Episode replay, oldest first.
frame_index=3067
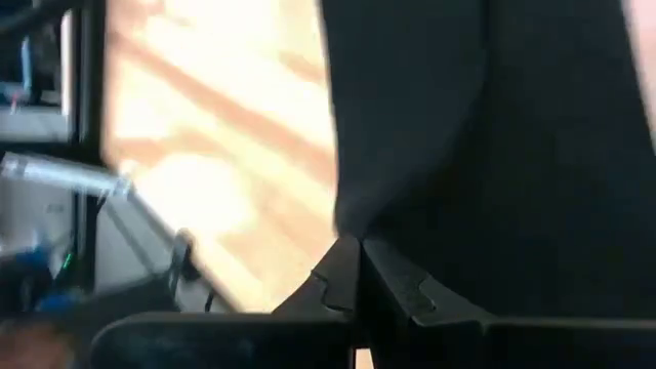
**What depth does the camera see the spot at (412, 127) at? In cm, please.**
approx. 18.0 cm

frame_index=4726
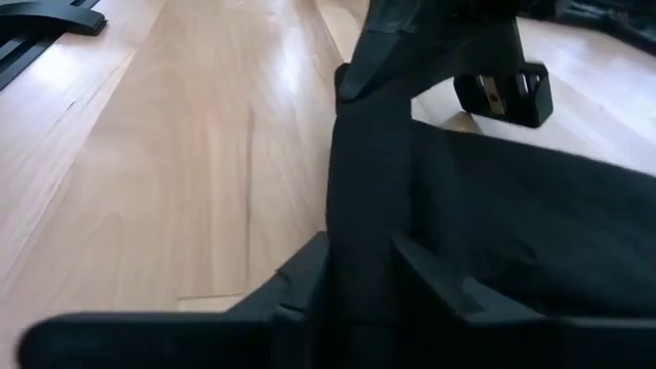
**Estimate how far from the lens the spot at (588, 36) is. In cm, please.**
approx. 48.5 cm

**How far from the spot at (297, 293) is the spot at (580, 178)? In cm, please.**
approx. 18.4 cm

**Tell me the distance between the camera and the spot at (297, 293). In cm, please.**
approx. 6.5 cm

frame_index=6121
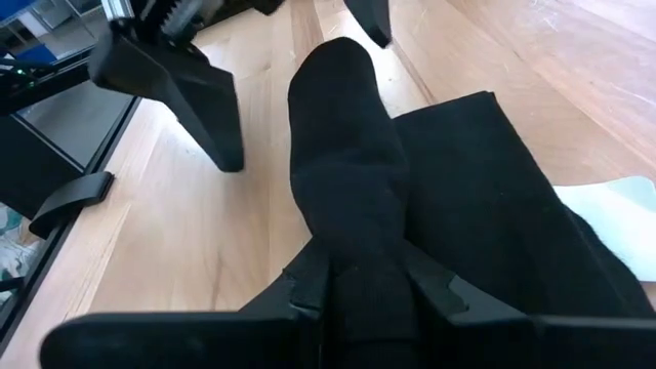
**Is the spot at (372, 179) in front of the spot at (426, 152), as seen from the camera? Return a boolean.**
true

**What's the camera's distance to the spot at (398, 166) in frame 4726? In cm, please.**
approx. 11.8 cm

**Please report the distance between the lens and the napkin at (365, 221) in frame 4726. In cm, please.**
approx. 10.5 cm

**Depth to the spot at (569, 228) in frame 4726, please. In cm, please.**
approx. 15.0 cm

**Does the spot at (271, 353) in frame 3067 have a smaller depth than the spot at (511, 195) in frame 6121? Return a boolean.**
true

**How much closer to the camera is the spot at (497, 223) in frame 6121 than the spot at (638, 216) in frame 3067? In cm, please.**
3.0 cm

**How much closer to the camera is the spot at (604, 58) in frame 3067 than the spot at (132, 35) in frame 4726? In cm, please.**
7.1 cm

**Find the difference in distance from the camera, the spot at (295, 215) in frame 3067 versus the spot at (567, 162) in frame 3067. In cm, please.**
approx. 11.7 cm

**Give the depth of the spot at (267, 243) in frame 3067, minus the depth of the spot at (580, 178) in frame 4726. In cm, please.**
10.8 cm

